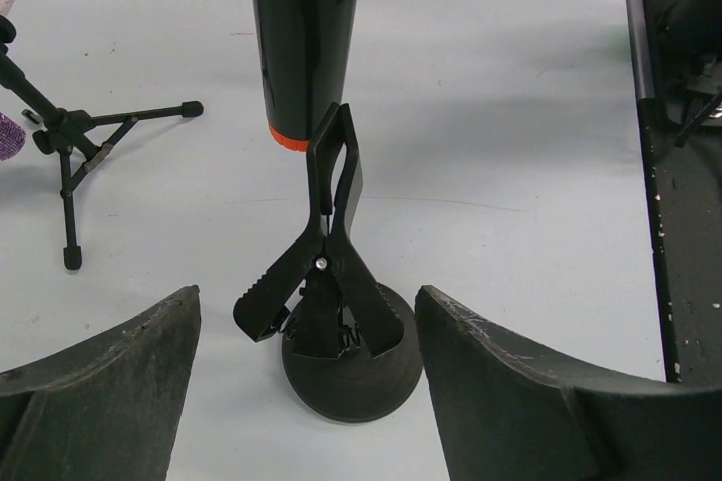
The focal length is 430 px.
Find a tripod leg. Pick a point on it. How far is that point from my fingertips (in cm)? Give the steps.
Where the fingertips would meet: at (307, 296), depth ≈ 14.9 cm
Tripod leg: at (73, 250), depth ≈ 38.8 cm
Ahead = object depth - fingertip depth = 38.8 - 14.9 = 23.9 cm
Right of the fingertips ≈ -21.4 cm
Down from the fingertips ≈ -1.1 cm
Distance = √(ahead² + right² + down²) = √(23.9² + (-21.4)² + (-1.1)²) = 32.1 cm
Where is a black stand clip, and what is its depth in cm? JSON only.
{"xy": [354, 381], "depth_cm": 31.9}
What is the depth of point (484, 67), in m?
0.418
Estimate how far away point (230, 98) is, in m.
0.443
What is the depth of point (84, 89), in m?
0.473
